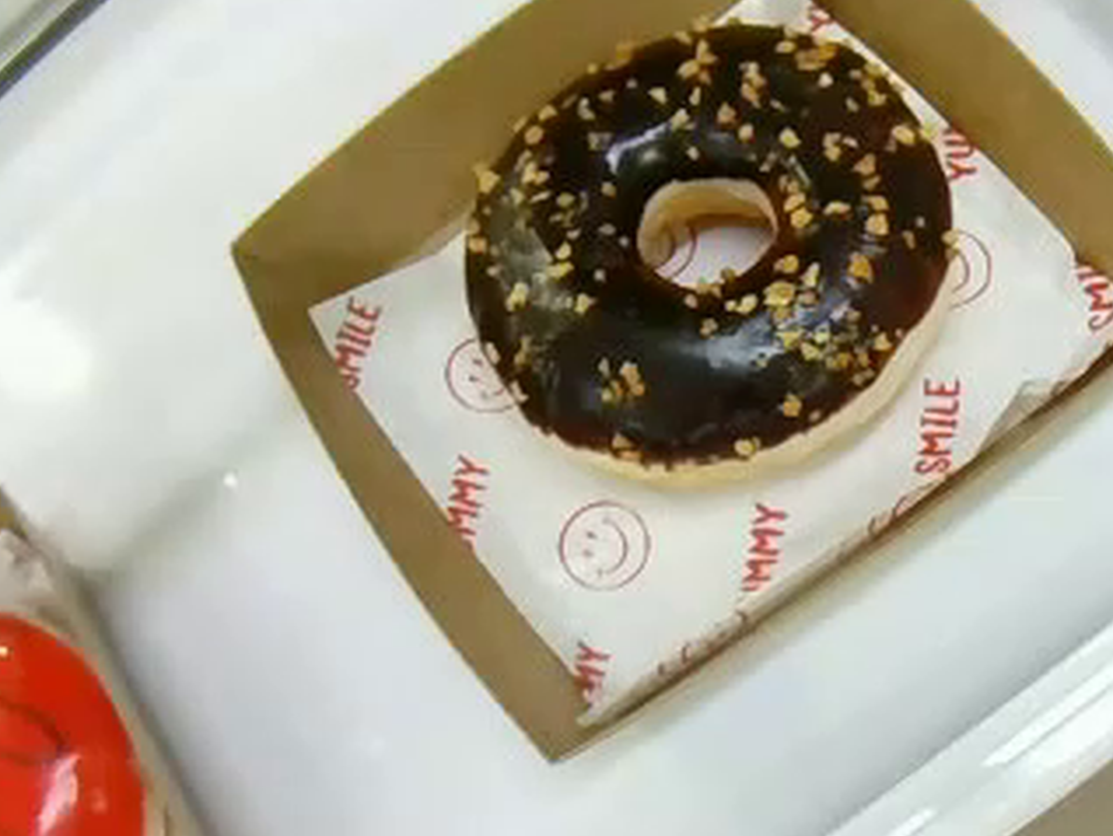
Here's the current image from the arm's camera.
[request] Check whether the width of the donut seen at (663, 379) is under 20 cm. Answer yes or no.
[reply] yes
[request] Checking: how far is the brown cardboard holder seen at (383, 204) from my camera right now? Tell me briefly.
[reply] About 24.9 cm from the camera.
